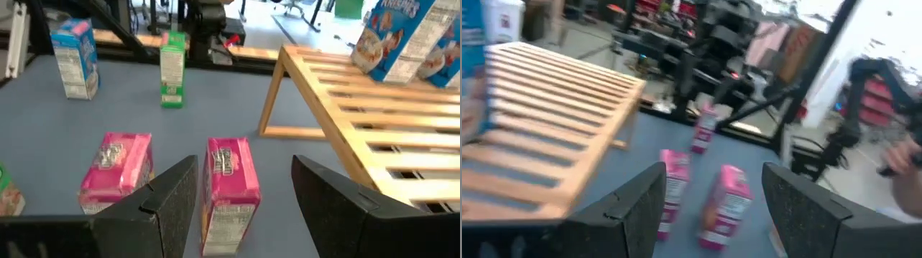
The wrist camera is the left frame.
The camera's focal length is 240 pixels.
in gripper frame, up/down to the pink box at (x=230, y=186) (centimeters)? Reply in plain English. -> Go 5.1cm down.
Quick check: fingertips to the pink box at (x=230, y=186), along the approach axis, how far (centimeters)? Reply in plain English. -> 6.3cm or so.
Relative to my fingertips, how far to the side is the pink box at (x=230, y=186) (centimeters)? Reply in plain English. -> For the pink box at (x=230, y=186): 0.8cm left.
